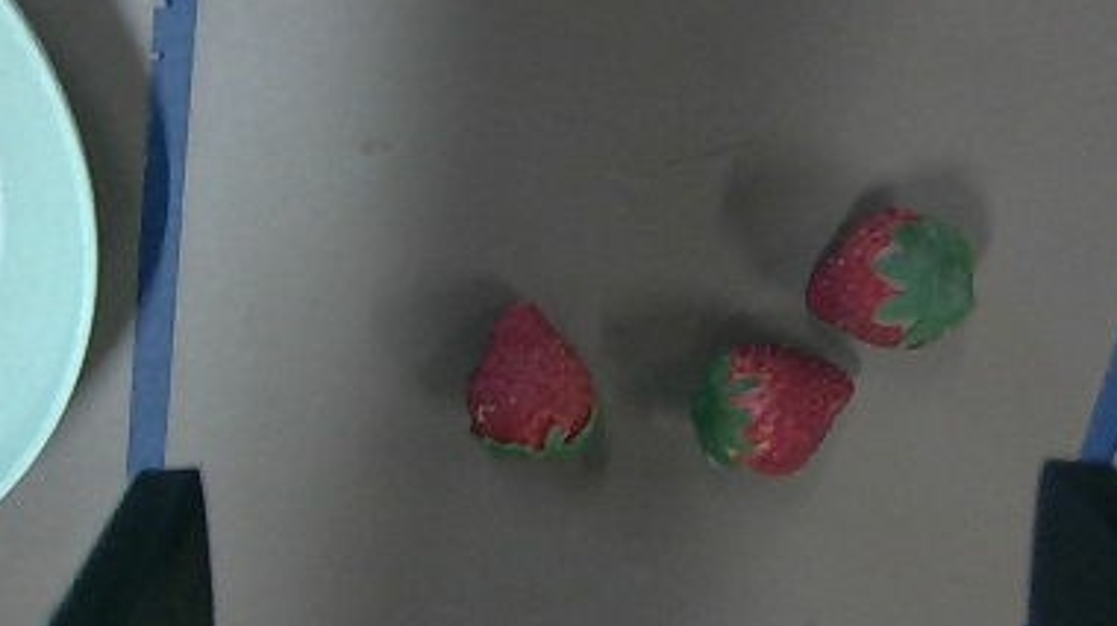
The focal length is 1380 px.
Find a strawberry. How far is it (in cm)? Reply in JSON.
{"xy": [889, 283], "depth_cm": 29.8}
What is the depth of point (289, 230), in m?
0.331
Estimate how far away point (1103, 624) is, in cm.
12.7
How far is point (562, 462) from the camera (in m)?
0.349
